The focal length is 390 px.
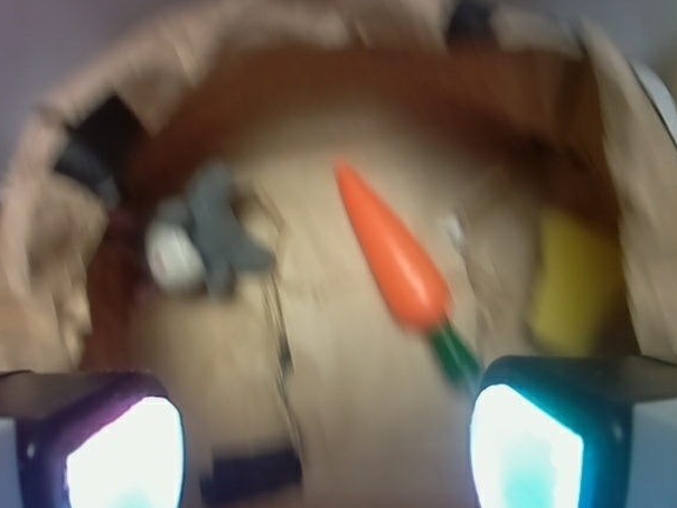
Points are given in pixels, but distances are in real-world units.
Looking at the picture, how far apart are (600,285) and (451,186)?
8.8 centimetres

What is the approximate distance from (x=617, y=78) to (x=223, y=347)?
0.685ft

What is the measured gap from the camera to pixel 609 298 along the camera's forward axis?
0.18 metres

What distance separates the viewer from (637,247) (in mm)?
129

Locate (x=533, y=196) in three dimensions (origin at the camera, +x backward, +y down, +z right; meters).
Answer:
(-0.216, -0.031, 0.106)

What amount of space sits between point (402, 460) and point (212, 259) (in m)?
0.14

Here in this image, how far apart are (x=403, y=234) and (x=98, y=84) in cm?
15.6

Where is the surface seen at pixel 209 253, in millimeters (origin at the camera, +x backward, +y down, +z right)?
(-190, 0, -64)

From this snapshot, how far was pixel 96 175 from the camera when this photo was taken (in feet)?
0.46

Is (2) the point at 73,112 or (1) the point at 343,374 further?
(1) the point at 343,374

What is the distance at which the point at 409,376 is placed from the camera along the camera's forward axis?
20.7cm

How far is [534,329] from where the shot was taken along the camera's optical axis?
20.0 centimetres

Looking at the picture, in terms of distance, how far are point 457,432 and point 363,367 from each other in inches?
2.29

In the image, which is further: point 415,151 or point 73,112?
point 415,151

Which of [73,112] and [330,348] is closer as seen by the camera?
[73,112]

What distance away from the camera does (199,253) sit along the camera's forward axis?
188 mm

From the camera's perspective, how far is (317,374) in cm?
20.7

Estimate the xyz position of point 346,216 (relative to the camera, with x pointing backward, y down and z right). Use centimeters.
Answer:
(-22.2, -2.1, 0.4)

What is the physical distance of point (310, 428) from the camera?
7.97 inches

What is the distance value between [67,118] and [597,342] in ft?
0.81

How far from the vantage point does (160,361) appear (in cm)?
20.6
